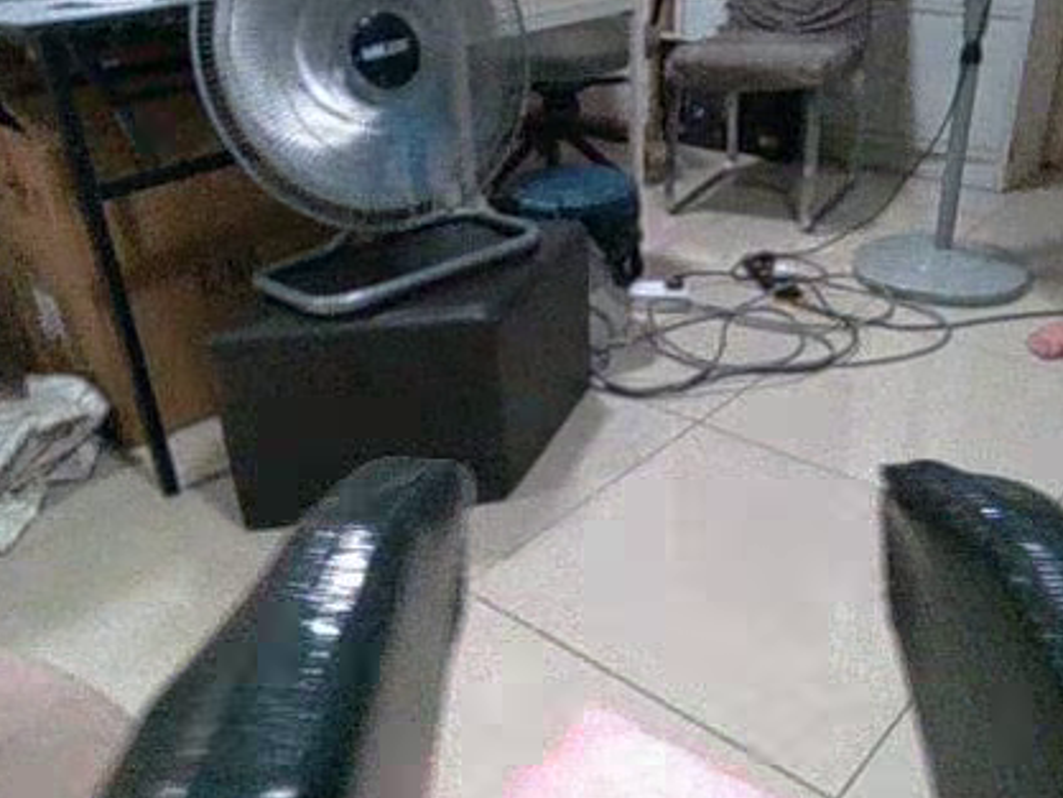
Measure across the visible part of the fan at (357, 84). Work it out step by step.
Actual size: about 41.5 cm
Edges: (215, 126), (524, 36)
Size in pixels = sqrt((524 - 215)^2 + (126 - 36)^2) = 322 px
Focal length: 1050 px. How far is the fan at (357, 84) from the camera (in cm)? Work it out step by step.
Depth = focal length * actual size / size in pixels = 1050 * 41.5 / 322 = 135.3 cm
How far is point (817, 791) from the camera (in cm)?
100.9
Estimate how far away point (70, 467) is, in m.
1.48
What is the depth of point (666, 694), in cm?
111.5
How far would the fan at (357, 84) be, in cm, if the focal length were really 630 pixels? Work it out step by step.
Depth = focal length * actual size / size in pixels = 630 * 41.5 / 322 = 81.2 cm
